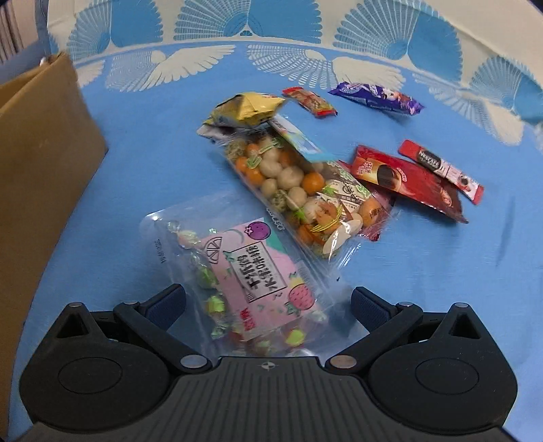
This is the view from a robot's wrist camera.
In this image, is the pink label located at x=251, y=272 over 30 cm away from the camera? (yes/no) no
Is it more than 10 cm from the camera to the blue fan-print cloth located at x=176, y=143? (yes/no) yes
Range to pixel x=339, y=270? Maybe 16.2 cm.
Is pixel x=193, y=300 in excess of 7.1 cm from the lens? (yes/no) yes
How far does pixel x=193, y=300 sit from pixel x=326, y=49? ~44.0 cm
